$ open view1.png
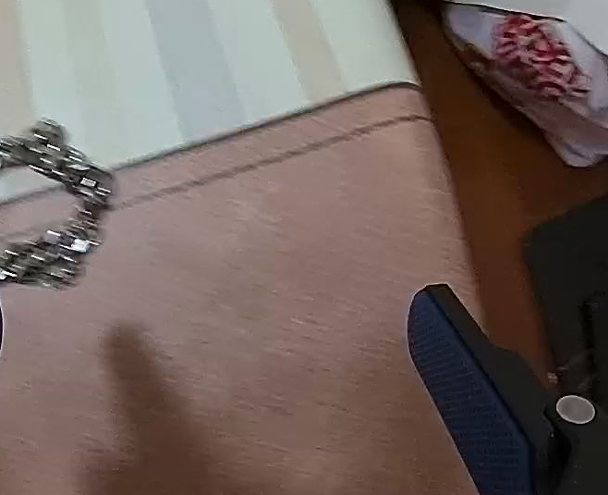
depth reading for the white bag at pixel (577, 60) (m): 0.443
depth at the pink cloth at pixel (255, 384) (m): 0.156
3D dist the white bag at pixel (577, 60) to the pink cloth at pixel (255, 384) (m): 0.430
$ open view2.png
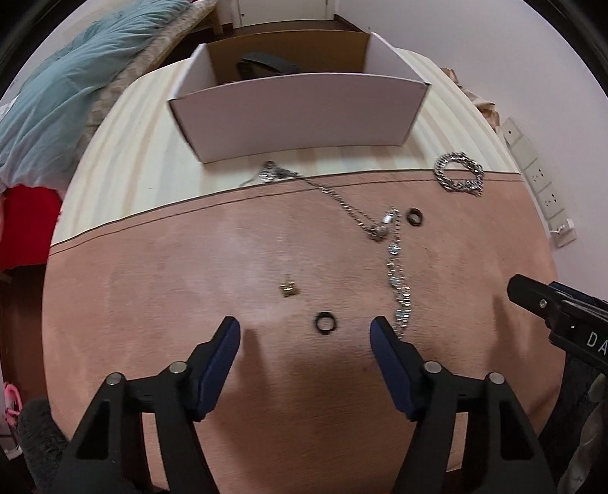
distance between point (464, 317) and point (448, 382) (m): 0.097
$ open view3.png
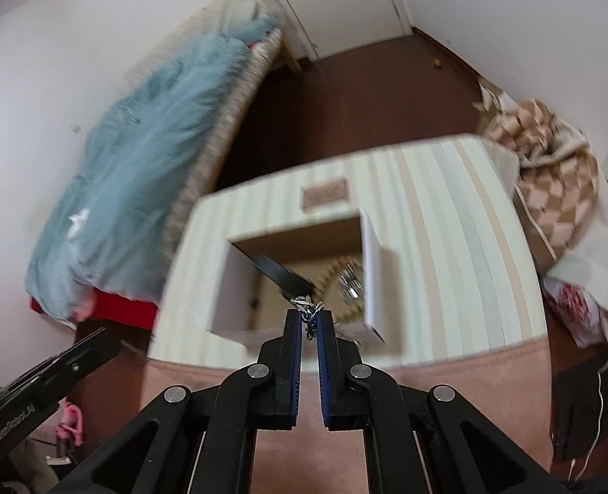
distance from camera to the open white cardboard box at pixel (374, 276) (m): 0.242
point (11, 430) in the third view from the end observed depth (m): 0.151
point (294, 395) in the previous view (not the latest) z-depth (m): 0.119
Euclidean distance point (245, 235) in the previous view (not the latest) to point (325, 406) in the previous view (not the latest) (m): 0.120
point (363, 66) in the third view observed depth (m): 1.557
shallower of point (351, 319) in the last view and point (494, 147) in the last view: point (351, 319) in the last view
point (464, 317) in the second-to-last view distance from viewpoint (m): 0.135
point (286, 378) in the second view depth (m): 0.123
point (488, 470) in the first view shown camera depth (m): 0.085
